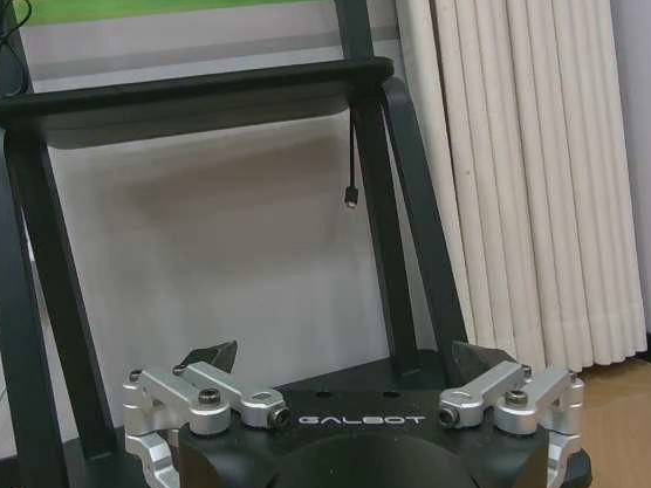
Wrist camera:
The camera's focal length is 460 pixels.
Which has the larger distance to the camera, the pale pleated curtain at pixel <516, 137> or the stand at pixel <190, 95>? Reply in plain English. Looking at the pale pleated curtain at pixel <516, 137> and the stand at pixel <190, 95>, the one further back is the pale pleated curtain.
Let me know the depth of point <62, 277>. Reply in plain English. Point <62, 277> appears at a camera distance of 66.3 cm.
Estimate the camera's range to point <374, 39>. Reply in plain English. Point <374, 39> is at a depth of 87.4 cm.
